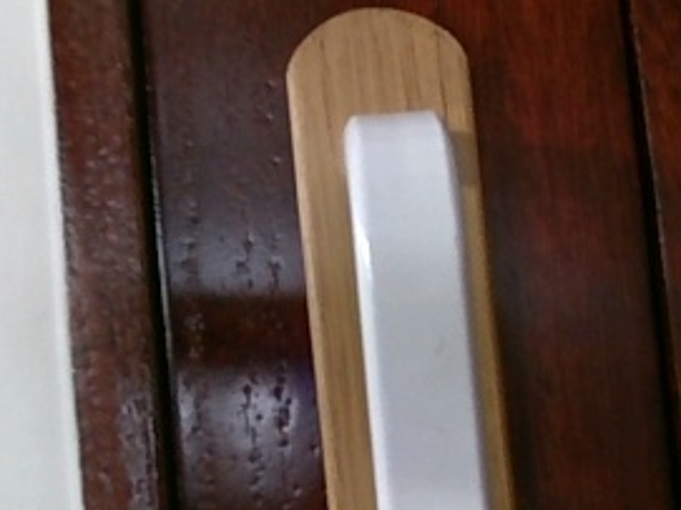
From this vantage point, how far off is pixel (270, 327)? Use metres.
0.157
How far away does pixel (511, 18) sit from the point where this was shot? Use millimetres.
158
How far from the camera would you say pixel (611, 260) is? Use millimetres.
154
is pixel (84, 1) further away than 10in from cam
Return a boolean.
false
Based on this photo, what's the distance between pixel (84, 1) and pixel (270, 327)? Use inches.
2.4
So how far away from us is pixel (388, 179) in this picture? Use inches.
5.1
